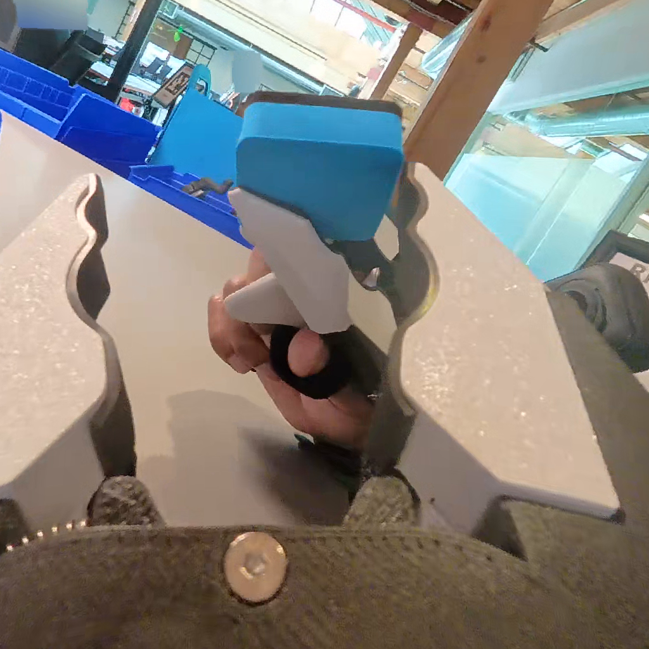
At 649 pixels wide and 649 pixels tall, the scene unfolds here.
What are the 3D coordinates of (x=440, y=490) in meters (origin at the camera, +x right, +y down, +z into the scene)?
(0.014, 0.021, 0.077)

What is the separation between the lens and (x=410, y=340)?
84 mm

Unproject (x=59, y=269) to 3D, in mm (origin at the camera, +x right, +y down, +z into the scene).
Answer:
(-49, -10, 88)

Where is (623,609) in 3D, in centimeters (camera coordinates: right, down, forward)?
(2.8, 2.7, 6.2)

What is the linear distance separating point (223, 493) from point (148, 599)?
22.2 centimetres

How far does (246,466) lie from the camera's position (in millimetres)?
292

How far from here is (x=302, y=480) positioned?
1.024 ft

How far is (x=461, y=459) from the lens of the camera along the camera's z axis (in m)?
0.07

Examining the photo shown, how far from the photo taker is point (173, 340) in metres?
0.36

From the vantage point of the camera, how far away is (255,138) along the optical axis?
139 millimetres

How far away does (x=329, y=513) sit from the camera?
0.30 m

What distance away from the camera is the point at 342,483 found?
33.4cm

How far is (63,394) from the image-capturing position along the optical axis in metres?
0.07
